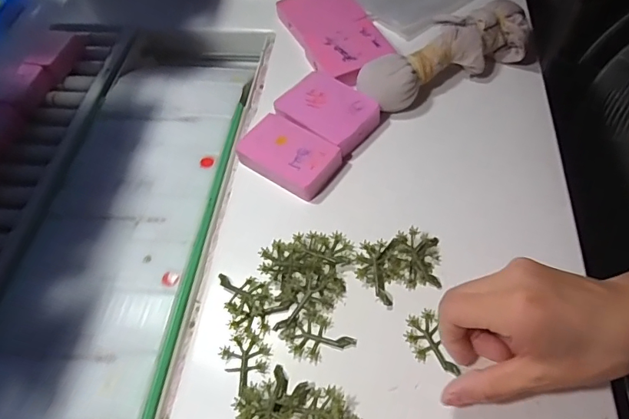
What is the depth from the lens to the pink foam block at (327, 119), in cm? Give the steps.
Edges: (292, 86), (369, 135)
Actual size parallel to the image plane: about 7.5 cm
Size in the image = sqrt((369 - 292)^2 + (135 - 86)^2) = 91 px
Focal length: about 450 px
Depth = focal length * actual size / size in the image = 450 * 7.5 / 91 = 37.1 cm
